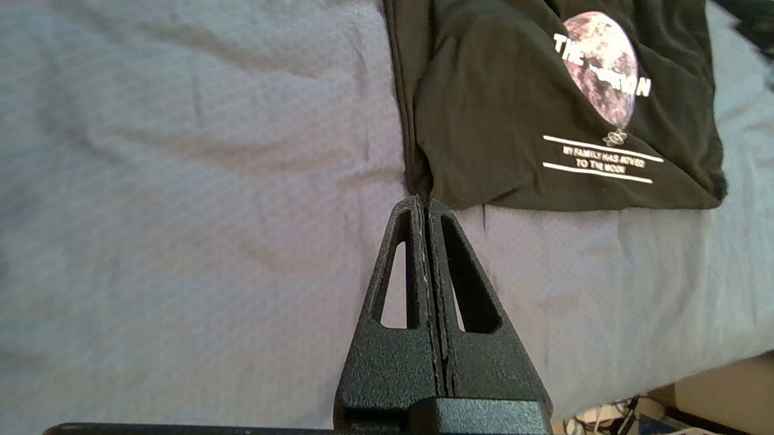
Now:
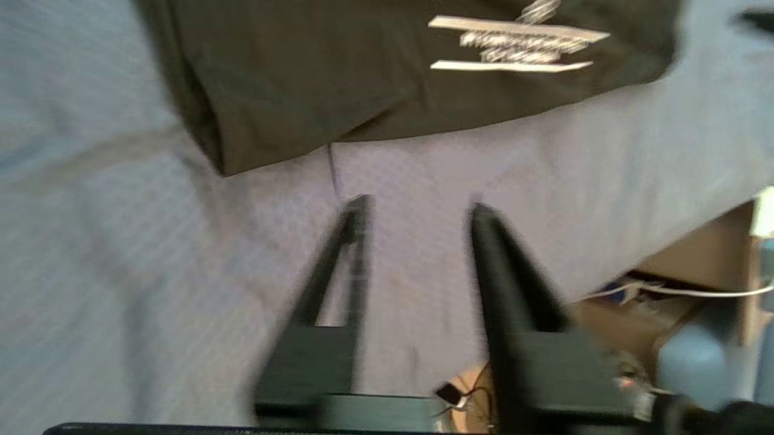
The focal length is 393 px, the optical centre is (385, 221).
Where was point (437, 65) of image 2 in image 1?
[546, 164]
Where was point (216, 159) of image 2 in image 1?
[424, 198]
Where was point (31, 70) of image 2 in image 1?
[354, 135]
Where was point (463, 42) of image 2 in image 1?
[565, 151]
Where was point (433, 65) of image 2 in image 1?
[544, 164]
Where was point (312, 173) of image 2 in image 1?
[471, 219]
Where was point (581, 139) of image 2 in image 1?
[647, 236]
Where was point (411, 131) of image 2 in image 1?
[529, 205]
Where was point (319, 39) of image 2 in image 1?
[484, 139]
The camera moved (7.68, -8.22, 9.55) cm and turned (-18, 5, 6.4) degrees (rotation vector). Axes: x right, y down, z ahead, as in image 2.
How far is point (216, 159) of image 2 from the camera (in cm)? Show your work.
Match in image 1: (424, 198)
Lens distortion: small
With the camera's turn undone = (424, 198) rotated by (18, -5, -6.4) degrees = (381, 65)
Parallax in x = 381 − 216 = 165 px
Pixels from centre = 381 − 385 = -4 px
Depth = (focal length × move right − pixels from centre × move ahead) / parallax = (393 × 7.68 − (-4) × 9.55) / 165 = (3018.24 − (-38.2)) / 165 = 3056.44 / 165 = 18.5 cm
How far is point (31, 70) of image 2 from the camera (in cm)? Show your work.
Match in image 1: (354, 135)
Lens distortion: small
With the camera's turn undone = (354, 135) rotated by (18, -5, -6.4) degrees = (294, -4)
Parallax in x = 294 − 31 = 263 px
Pixels from centre = 294 − 385 = -91 px
Depth = (focal length × move right − pixels from centre × move ahead) / parallax = (393 × 7.68 − (-91) × 9.55) / 263 = (3018.24 − (-869.05)) / 263 = 3887.29 / 263 = 14.8 cm
